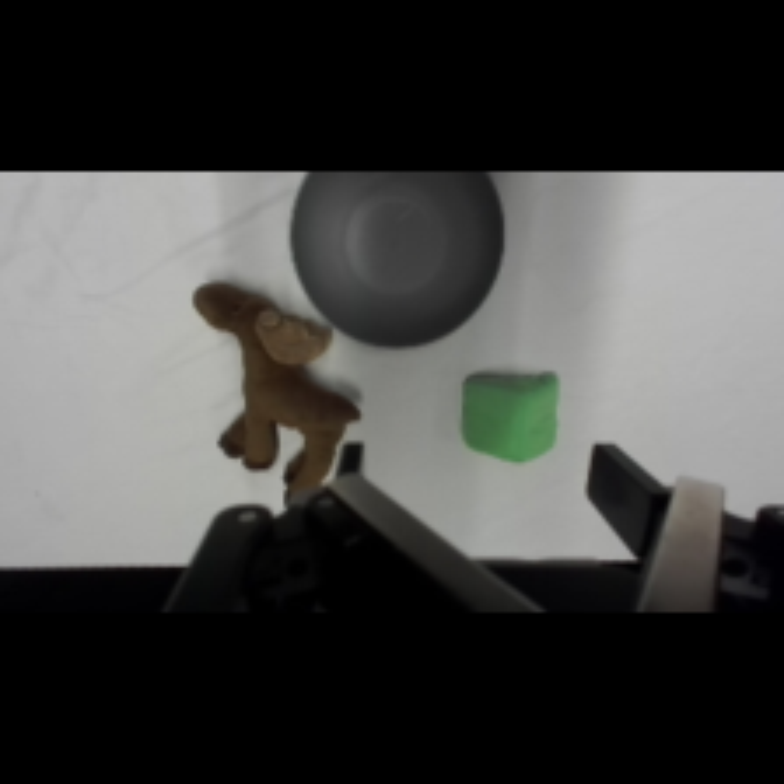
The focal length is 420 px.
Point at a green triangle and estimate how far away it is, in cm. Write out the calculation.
Location: (509, 414)
Endpoints: (463, 416), (558, 416)
Span in the image = 558 - 463 = 95 px
Actual span ~ 9.8 cm
Depth = focal length * actual span / span in the image = 420 * 9.8 / 95 = 43.3 cm
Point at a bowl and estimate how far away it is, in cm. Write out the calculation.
Location: (397, 253)
Endpoints: (295, 259), (498, 259)
Span in the image = 498 - 295 = 203 px
Actual span ~ 17.7 cm
Depth = focal length * actual span / span in the image = 420 * 17.7 / 203 = 36.6 cm
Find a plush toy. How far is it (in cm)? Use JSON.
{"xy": [271, 390], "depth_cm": 39.2}
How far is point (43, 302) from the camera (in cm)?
41.5
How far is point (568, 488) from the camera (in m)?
0.491
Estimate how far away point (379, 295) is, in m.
0.394
